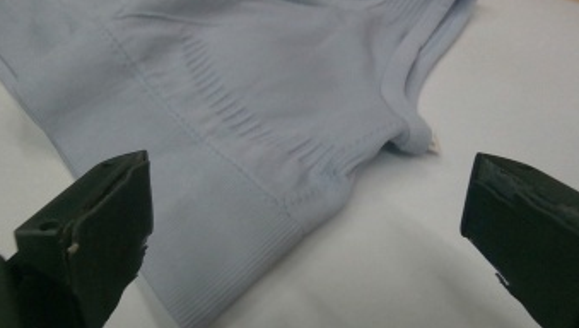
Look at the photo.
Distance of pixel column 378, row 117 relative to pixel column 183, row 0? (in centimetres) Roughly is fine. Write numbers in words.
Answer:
fourteen centimetres
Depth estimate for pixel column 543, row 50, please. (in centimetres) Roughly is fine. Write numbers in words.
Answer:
twenty-eight centimetres
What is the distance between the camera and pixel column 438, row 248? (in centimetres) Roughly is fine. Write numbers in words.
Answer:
sixteen centimetres
